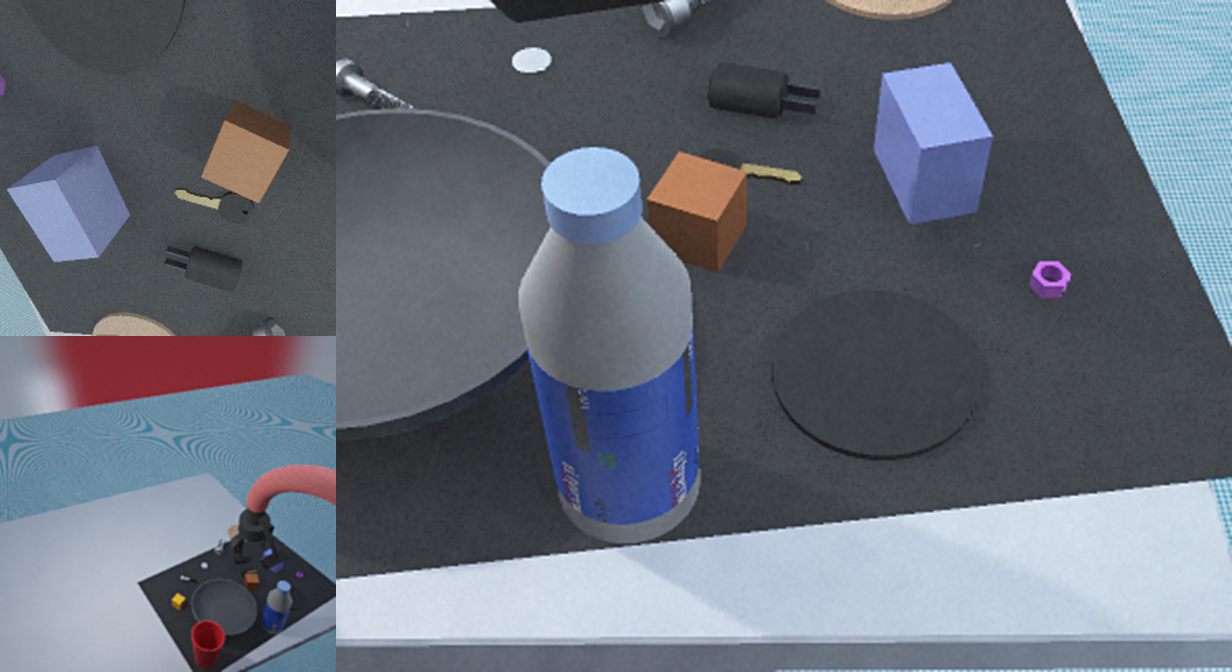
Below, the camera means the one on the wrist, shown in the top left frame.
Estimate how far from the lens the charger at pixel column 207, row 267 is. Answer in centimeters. 24.7
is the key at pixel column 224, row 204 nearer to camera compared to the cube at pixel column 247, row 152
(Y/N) N.
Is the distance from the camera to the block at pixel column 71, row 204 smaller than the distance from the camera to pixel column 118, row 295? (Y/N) Y.
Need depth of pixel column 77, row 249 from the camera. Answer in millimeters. 233
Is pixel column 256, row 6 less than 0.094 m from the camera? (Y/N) N.
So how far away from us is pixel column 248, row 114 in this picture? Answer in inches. 7.8
